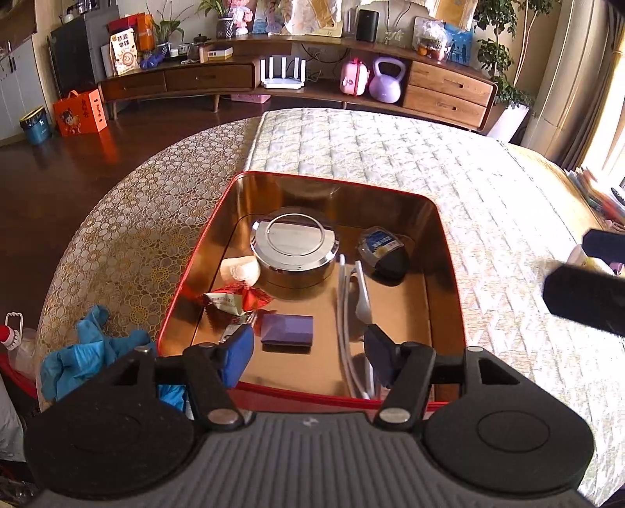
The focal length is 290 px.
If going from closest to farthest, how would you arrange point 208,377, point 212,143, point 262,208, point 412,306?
point 208,377 → point 412,306 → point 262,208 → point 212,143

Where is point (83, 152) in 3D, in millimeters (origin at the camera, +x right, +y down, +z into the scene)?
(-1431, -685, 1352)

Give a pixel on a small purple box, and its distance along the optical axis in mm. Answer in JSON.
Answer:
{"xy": [287, 330], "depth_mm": 204}

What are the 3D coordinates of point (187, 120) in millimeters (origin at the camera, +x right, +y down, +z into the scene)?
(-740, -849, 1521)

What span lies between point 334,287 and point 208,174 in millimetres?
235

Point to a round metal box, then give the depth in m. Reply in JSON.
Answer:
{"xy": [295, 244], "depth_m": 0.240}

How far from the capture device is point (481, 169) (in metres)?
0.421

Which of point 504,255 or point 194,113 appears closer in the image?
point 504,255

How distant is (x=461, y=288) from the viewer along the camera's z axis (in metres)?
0.262

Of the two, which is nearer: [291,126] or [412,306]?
[412,306]

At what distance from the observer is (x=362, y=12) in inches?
47.66

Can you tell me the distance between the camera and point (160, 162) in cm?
38.1

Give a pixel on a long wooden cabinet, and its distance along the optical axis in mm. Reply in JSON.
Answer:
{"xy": [449, 84], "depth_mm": 1253}

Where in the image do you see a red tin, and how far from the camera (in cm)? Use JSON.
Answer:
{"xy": [437, 260], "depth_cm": 22.3}

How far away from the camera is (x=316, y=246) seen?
9.47 inches

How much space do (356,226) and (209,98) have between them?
1.909 meters

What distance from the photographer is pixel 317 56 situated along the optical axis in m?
1.532

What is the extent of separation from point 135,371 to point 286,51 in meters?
1.805

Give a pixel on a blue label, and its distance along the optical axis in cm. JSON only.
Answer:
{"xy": [385, 250], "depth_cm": 25.4}

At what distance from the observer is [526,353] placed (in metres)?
0.214

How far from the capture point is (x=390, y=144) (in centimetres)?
43.5

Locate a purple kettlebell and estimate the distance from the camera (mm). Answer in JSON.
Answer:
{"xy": [385, 80], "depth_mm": 1335}

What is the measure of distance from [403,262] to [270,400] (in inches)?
6.77
